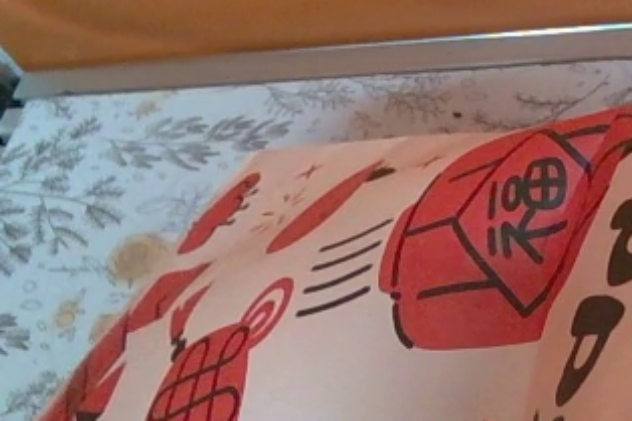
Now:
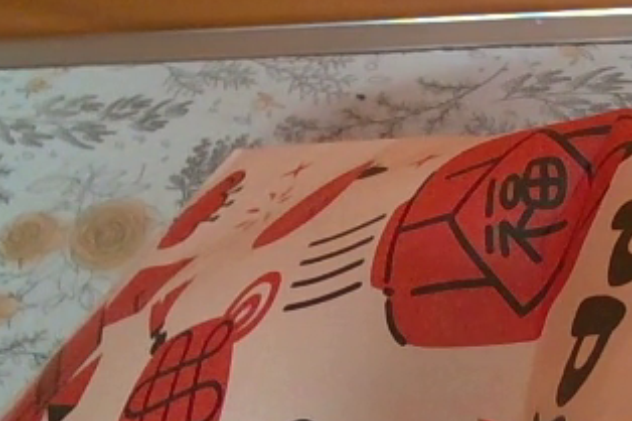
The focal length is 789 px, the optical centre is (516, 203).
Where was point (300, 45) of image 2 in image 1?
[397, 63]
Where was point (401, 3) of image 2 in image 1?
[498, 17]
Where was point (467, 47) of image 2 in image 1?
[566, 61]
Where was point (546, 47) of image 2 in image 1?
out of view
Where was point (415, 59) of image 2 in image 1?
[512, 75]
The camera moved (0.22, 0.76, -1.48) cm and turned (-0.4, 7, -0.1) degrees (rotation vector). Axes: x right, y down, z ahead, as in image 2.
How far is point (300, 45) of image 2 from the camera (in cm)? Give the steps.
Match in image 1: (397, 63)
Lens distortion: small
Without the rotation = (397, 63) rotated by (0.4, -7, 0.1) degrees = (296, 53)
Parallax in y = 53 − 45 = 8 px, too small to triangulate
Depth ≈ 44.9 cm
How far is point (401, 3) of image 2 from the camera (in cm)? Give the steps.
Match in image 1: (498, 17)
Lens distortion: small
Without the rotation = (498, 17) rotated by (0.4, -7, 0.1) degrees = (401, 9)
Parallax in y = 9 − 3 = 6 px, too small to triangulate
Depth ≈ 47.0 cm
